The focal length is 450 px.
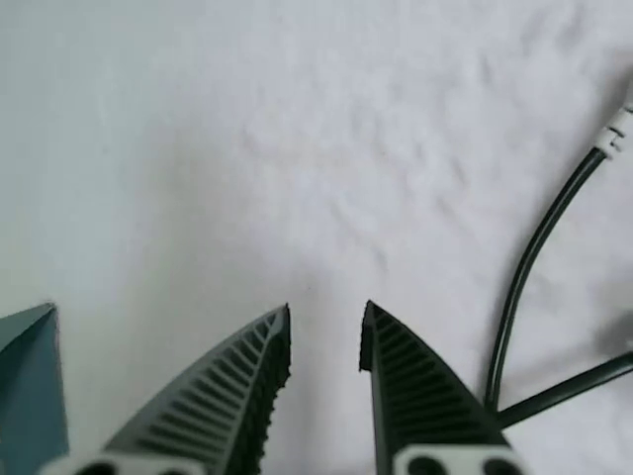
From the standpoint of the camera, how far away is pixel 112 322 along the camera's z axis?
196mm

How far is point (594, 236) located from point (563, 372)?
0.045 metres

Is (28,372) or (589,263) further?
(28,372)

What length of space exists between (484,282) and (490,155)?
44mm

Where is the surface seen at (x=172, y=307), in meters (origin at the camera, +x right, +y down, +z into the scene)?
(-0.061, 0.029, 0.188)

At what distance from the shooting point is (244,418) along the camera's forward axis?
0.289ft

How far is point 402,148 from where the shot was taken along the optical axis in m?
0.167

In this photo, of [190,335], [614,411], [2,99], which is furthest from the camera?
[2,99]

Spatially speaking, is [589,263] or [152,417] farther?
[589,263]

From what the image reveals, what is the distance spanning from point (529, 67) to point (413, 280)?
85mm

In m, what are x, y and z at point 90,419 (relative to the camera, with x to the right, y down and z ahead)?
(-0.098, 0.077, 0.193)

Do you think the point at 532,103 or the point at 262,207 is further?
the point at 262,207

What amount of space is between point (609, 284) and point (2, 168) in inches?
10.74

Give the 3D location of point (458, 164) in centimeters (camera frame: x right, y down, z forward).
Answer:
(5.0, -2.7, 16.0)

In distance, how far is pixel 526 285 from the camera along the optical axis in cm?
14.8

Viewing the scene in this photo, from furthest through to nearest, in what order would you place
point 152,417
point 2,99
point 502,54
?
point 2,99 > point 502,54 > point 152,417

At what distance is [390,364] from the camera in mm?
103

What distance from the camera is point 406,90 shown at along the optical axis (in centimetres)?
16.9

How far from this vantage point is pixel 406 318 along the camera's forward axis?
15.8cm

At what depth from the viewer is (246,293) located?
7.01 inches

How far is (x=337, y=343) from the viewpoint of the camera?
0.538 ft

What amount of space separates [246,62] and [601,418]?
184mm

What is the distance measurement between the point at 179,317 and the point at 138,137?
0.278ft
